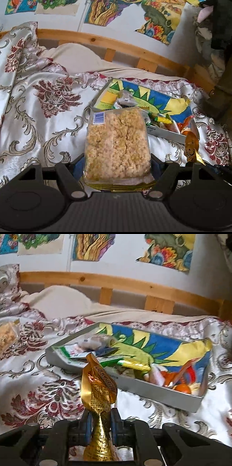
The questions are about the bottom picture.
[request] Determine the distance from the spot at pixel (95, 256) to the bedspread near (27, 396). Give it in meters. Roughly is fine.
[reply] 0.67 meters
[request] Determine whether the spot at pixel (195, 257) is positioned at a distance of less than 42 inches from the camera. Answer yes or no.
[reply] Yes
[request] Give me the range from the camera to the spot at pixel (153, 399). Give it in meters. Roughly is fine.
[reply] 0.30 meters
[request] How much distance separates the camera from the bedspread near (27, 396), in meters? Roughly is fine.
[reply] 0.27 meters
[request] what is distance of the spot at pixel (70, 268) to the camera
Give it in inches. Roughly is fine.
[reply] 29 inches
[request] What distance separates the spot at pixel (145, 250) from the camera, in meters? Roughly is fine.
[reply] 0.68 meters
